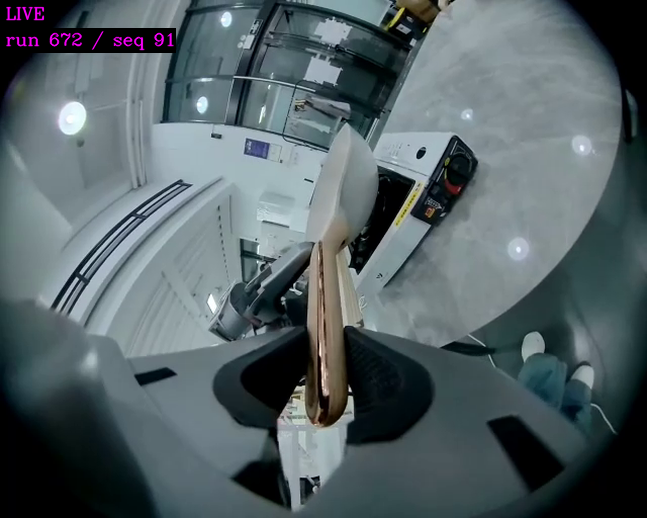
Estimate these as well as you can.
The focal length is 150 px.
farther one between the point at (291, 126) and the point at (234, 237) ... point at (234, 237)
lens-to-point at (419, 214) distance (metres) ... 0.18
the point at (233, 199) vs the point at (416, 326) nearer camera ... point at (416, 326)
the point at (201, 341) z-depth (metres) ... 2.32
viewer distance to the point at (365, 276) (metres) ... 0.25
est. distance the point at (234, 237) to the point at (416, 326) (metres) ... 3.47
